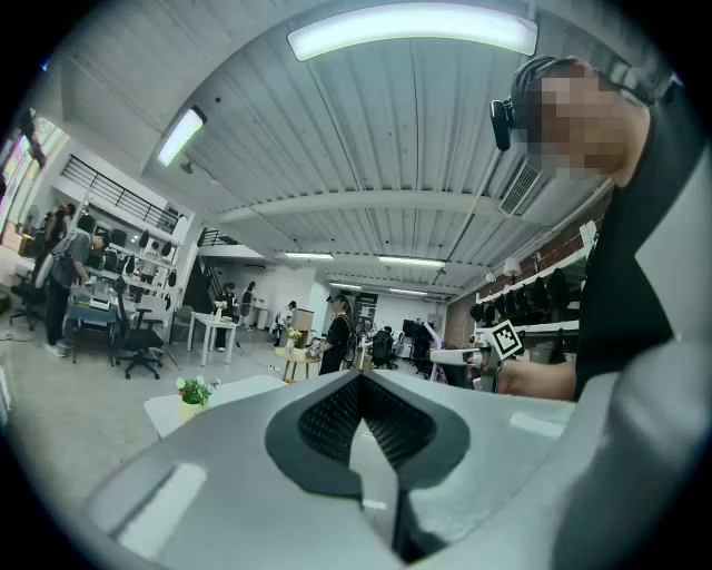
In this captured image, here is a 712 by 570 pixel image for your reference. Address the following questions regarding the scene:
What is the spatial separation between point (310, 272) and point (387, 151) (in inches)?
157.07

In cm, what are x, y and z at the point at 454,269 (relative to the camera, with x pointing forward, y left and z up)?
(362.9, -223.8, 42.5)

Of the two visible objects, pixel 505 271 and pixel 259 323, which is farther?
pixel 259 323

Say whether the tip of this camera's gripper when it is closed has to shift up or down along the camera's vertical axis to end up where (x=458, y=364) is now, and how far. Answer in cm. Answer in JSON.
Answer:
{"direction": "down", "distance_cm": 10.6}

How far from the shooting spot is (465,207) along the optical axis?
5.408 feet

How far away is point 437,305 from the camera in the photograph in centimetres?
475.8

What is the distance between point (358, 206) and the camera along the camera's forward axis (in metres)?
2.05

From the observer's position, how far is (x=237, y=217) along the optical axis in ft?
8.98

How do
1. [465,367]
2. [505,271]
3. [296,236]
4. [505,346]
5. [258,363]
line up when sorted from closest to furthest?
1. [505,346]
2. [465,367]
3. [505,271]
4. [258,363]
5. [296,236]

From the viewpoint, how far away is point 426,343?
4.11 metres

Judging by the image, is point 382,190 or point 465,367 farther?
point 382,190

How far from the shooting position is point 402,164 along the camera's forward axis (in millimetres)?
1514

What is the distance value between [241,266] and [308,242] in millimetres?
3467

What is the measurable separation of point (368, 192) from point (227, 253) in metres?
5.72

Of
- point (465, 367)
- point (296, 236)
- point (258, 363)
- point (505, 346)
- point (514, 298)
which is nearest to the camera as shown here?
point (505, 346)

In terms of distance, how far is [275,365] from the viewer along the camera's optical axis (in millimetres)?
3052

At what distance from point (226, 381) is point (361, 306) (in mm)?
3735

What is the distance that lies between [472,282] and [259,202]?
508.3 centimetres

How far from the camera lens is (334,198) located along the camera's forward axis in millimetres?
2076

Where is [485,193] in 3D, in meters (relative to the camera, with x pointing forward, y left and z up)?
(1.538, -1.477, 1.109)

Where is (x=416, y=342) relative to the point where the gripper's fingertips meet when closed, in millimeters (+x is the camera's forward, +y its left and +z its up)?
(4063, -1504, -1371)

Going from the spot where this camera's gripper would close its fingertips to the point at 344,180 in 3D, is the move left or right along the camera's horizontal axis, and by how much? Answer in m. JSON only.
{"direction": "left", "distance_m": 0.189}

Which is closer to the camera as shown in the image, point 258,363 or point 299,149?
point 299,149

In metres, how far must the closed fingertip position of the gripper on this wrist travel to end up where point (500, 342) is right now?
0.34

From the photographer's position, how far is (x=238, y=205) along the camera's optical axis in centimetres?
263.6

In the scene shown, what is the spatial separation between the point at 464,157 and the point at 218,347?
16.060 ft

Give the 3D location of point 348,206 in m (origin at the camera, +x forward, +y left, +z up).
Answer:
(2.072, 0.132, 1.068)
